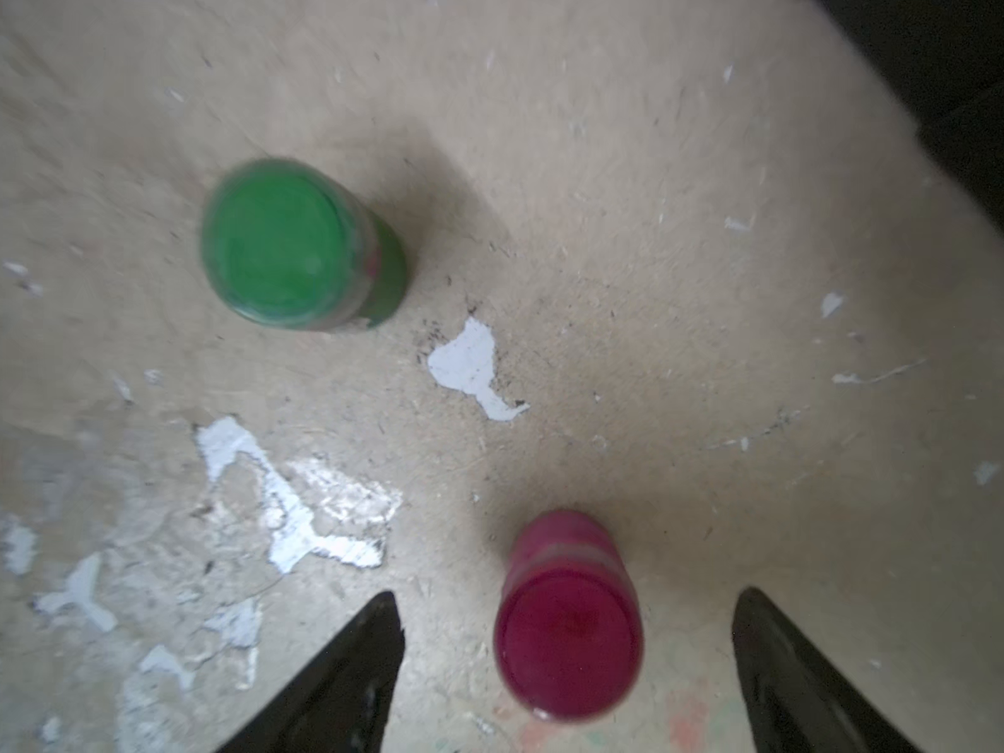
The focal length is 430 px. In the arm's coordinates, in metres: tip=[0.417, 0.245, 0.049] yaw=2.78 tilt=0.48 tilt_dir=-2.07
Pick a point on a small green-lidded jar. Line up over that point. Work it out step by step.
Small green-lidded jar: at (305, 265)
Where the gripper would land: (567, 608)
Error right in the picture ≈ -0.056 m
Error up in the picture ≈ 0.071 m
Picture right, in the arm's axes = (cos(yaw), sin(yaw)) = (cos(2.78), sin(2.78)) = (-0.935, 0.354)
Picture up, in the arm's axes = (-sin(yaw), cos(yaw)) = (-0.354, -0.935)
Move = error right * picture right + error up * picture up = -0.056 * (-0.935, 0.354) + 0.071 * (-0.354, -0.935) = (0.027, -0.086) m
Goal = tip + move = (0.417, 0.245) + (0.027, -0.086) = (0.444, 0.159) m
Distance to move = sqrt(0.027^2 + (-0.086)^2) = 0.090 m
Lined up to begin with (within 0.02 m)? 0.090 >= 0.02, so no
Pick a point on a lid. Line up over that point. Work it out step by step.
Lid: at (570, 635)
Where the gripper would land: (567, 608)
Error right in the picture ≈ 0.001 m
Error up in the picture ≈ -0.006 m
Picture right, in the arm's axes = (cos(yaw), sin(yaw)) = (cos(2.78), sin(2.78)) = (-0.935, 0.354)
Picture up, in the arm's axes = (-sin(yaw), cos(yaw)) = (-0.354, -0.935)
Move = error right * picture right + error up * picture up = 0.001 * (-0.935, 0.354) + (-0.006) * (-0.354, -0.935) = (0.001, 0.006) m
Goal = tip + move = (0.417, 0.245) + (0.001, 0.006) = (0.418, 0.251) m
Distance to move = sqrt(0.001^2 + 0.006^2) = 0.006 m
Lined up to begin with (within 0.02 m)? 0.006 < 0.02, so yes
